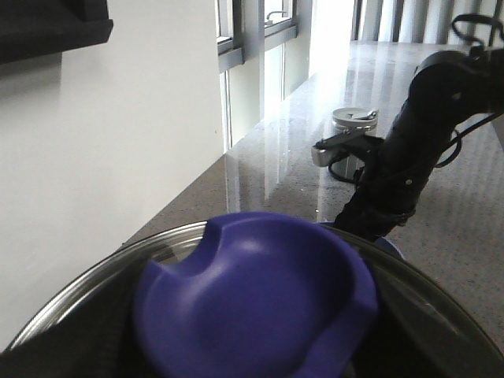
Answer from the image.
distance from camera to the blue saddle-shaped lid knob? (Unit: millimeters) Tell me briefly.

It's roughly 91mm from the lens.

